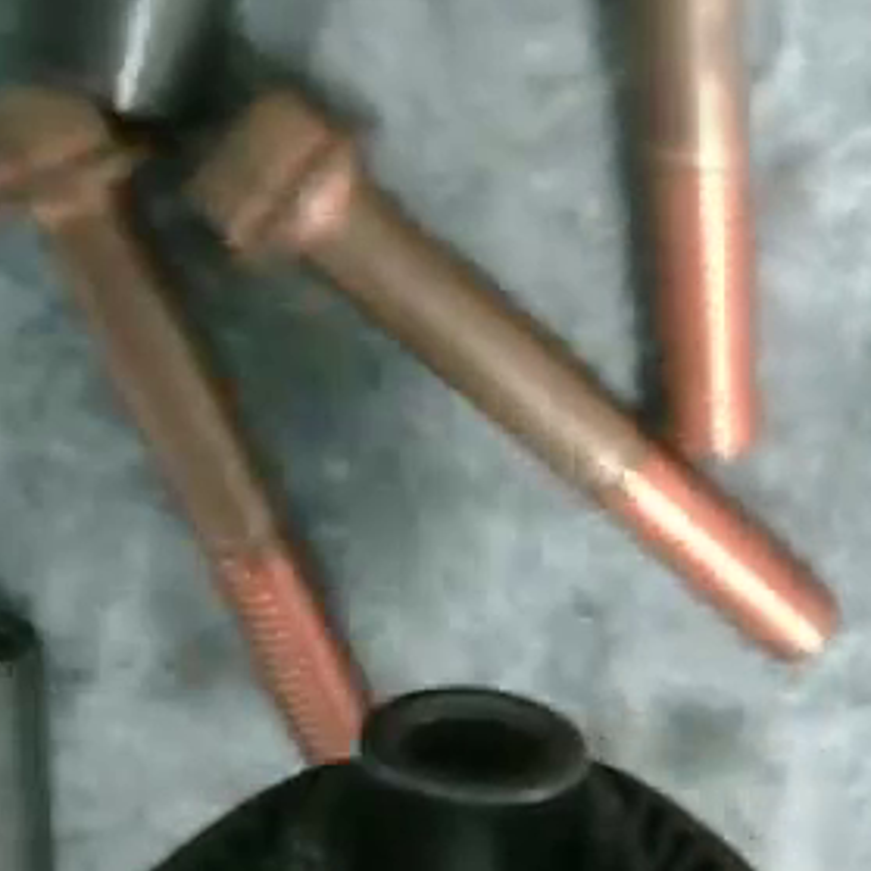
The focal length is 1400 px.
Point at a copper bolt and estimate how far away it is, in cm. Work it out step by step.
Location: (282, 182)
Edges: (228, 132), (779, 653)
Size in pixels = √((779 - 228)² + (653 - 132)²) = 758 px
Real size ≈ 7.3 cm
Distance from the camera = focal length × real size / size in pixels = 1400 × 7.3 / 758 = 13.5 cm
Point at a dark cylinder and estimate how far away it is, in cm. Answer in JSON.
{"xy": [469, 797], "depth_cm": 10.9}
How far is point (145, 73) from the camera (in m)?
0.12
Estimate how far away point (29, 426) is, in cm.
14.5
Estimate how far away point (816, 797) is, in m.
0.15
